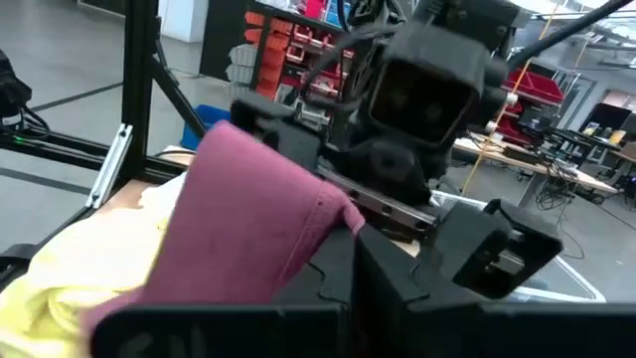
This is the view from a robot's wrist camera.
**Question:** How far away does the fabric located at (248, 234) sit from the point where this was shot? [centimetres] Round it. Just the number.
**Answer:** 10

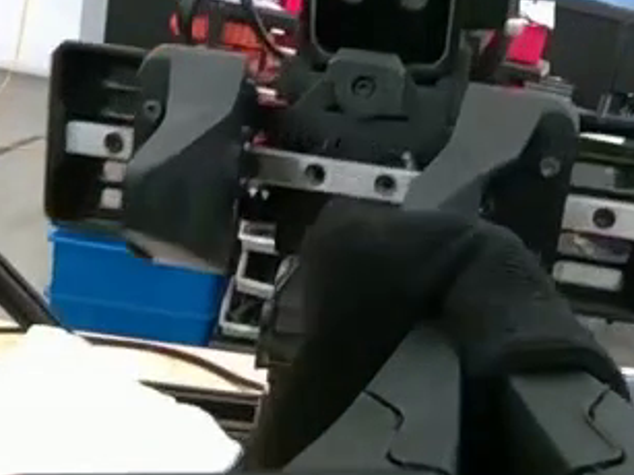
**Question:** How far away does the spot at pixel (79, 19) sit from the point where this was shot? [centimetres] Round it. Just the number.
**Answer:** 517

